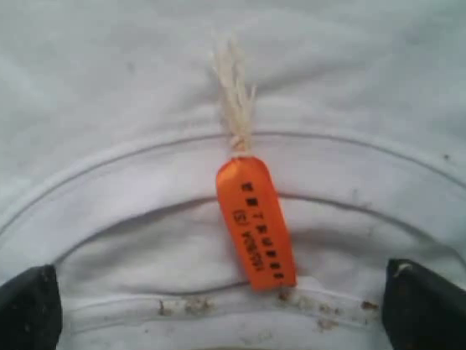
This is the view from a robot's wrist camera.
1. A vertical partition drawn in the image halfway between the small orange tag at <256, 222> and the ribbed collar splits the picture in two. Which part holds the ribbed collar: right or left? Format: JSON
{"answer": "left"}
2. Would pushing the ribbed collar toward the small orange tag at <256, 222> send it rightward in this image? Format: JSON
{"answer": "yes"}
3. Starting a slow upward pan at the bottom of the picture, which would a viewer see before the other: the ribbed collar or the small orange tag at <256, 222>? Format: JSON
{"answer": "the ribbed collar"}
4. If the picture were mirrored top-to-bottom, would the ribbed collar then sit nearer the top edge than the small orange tag at <256, 222>? Format: JSON
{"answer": "yes"}
